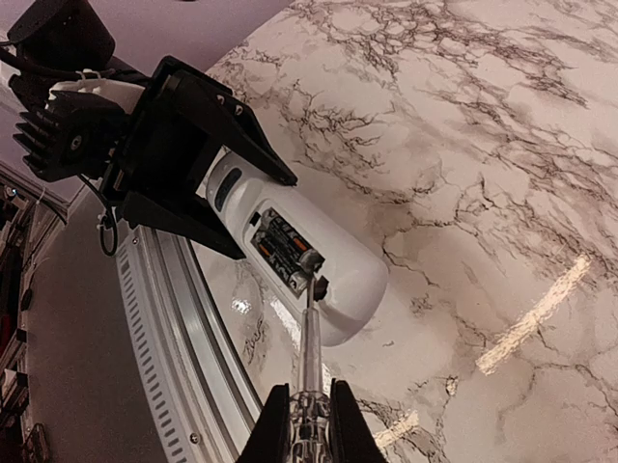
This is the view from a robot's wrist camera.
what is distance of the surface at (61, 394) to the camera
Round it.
15in
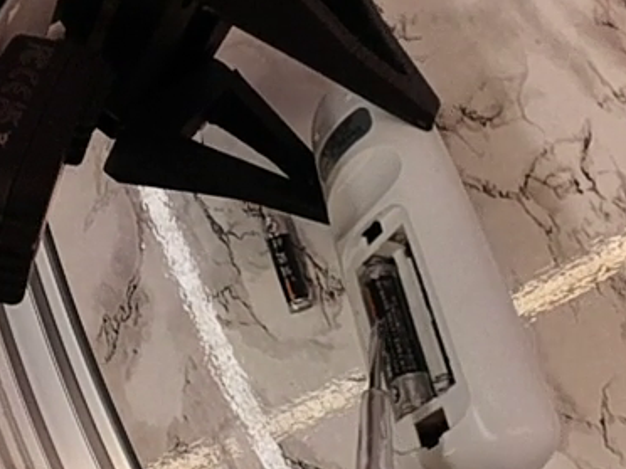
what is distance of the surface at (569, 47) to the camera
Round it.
10in
